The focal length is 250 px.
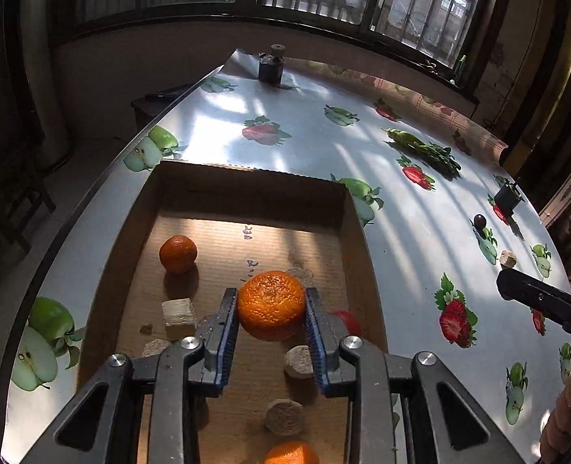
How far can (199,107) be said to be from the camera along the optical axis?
1.169 feet

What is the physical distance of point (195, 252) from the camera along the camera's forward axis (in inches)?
7.39

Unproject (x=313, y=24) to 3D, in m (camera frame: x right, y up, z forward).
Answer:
(0.157, 1.036, 0.925)

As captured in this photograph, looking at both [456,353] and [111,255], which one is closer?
[111,255]

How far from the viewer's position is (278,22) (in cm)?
83.7

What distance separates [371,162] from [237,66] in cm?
38.7

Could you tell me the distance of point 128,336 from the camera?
0.494ft

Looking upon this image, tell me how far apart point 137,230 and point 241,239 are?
0.314 feet

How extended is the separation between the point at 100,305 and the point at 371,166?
0.37m

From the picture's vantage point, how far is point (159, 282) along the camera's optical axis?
0.18 meters

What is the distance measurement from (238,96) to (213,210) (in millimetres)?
302

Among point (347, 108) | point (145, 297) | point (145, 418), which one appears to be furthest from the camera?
point (347, 108)

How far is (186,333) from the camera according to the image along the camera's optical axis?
0.14 m

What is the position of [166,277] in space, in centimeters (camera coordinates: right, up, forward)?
(-9.8, -3.8, 18.7)

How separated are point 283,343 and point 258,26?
4.056 feet

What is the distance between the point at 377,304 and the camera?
0.18 metres

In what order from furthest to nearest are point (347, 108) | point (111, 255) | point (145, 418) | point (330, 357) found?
1. point (347, 108)
2. point (111, 255)
3. point (145, 418)
4. point (330, 357)

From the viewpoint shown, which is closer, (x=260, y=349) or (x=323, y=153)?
(x=260, y=349)

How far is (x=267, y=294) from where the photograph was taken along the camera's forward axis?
0.11m

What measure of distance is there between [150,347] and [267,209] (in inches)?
6.70

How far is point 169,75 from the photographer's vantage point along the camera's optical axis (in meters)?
1.03

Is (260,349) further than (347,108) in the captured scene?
No

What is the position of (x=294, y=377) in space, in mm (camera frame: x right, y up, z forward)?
(8, -107, 161)
